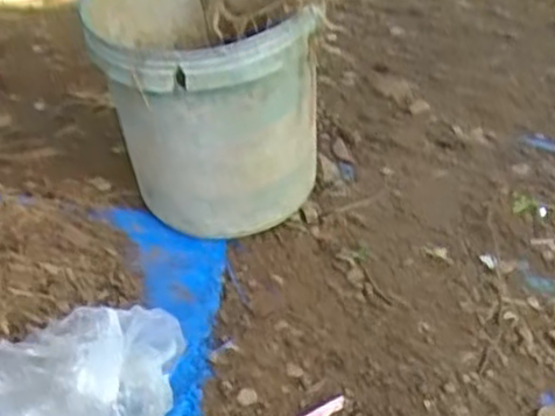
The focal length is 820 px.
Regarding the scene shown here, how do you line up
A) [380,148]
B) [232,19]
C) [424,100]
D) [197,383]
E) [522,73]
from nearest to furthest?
[197,383], [232,19], [380,148], [424,100], [522,73]

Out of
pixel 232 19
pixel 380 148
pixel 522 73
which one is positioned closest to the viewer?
pixel 232 19

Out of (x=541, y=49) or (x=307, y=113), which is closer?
(x=307, y=113)

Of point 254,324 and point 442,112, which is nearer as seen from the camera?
point 254,324

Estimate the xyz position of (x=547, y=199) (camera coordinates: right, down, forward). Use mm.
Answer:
(423, -13, 1310)

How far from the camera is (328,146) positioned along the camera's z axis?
1.41m

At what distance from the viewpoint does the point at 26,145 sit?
53.95 inches

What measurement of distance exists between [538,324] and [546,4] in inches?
50.99

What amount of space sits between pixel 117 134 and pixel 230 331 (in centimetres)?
51.7

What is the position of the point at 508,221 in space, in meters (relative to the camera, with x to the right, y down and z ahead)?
(0.346, 0.021, 1.243)

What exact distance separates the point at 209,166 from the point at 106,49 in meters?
0.19

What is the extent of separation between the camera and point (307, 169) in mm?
1127

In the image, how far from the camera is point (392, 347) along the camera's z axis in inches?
39.66

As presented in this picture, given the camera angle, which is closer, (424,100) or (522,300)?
(522,300)

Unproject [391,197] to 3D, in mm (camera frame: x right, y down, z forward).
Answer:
(173, -16, 1263)

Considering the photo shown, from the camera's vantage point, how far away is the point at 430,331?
1.03 m

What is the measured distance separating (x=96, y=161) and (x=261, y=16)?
1.495 feet

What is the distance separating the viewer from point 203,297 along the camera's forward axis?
1.02 meters

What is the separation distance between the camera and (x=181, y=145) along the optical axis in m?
1.01

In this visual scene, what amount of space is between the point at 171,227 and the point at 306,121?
0.24 meters

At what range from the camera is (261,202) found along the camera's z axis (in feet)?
3.67

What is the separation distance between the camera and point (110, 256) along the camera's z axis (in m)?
1.06

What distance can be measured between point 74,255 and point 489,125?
819 mm
